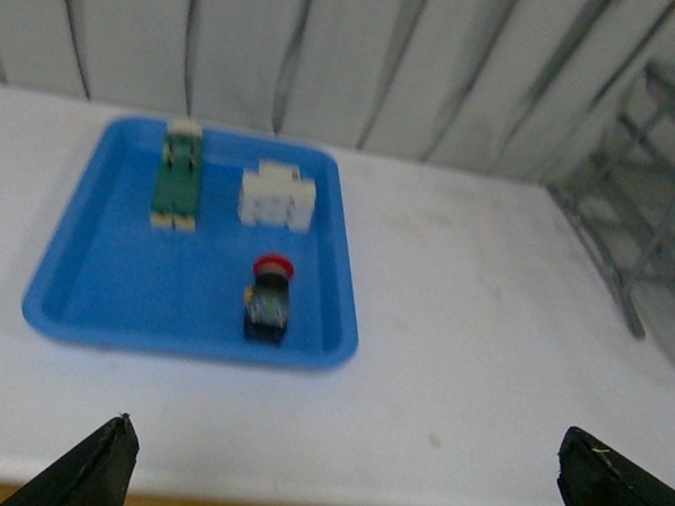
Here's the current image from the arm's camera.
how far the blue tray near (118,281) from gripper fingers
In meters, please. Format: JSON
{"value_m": 0.404}
